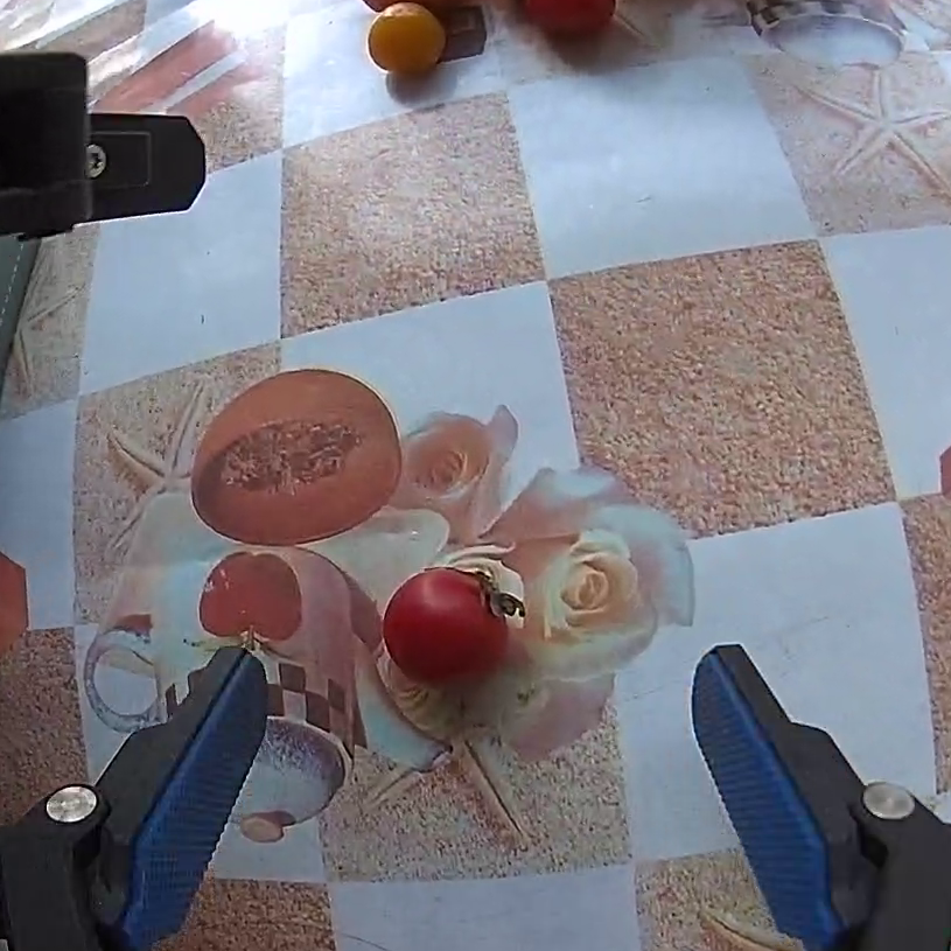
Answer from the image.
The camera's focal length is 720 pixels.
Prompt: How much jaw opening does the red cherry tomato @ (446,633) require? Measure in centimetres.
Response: about 2.2 cm

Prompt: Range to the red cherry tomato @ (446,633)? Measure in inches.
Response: about 4.9 in

